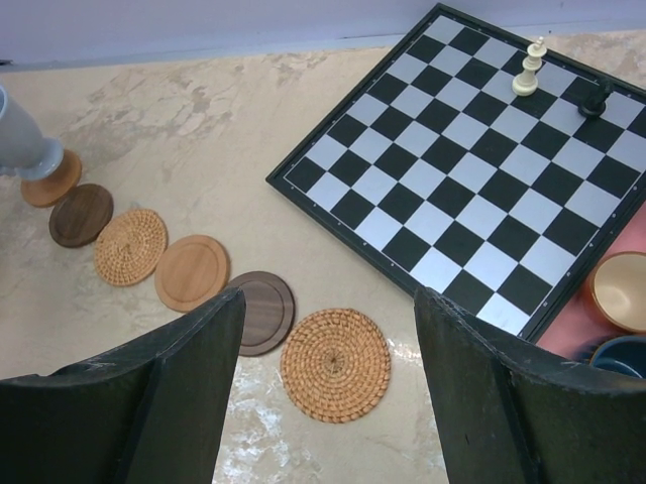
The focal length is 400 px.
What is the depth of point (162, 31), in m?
0.582
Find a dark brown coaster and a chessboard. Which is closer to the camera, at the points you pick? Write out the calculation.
Dark brown coaster: at (79, 217), depth ≈ 50.5 cm
Chessboard: at (486, 196), depth ≈ 39.2 cm
Compare the depths: 39.2 < 50.5
Closer to the camera: chessboard
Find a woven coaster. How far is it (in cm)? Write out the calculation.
Pixel: (335, 358)
Opposite edges: (335, 309), (335, 422)
Apparent size = 422 - 309 = 113 px
Real size ≈ 10.5 cm
Distance from the camera = focal length · real size / apparent size = 400 · 10.5 / 113 = 37.2 cm
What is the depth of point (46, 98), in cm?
61.1
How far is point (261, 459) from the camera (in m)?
0.367
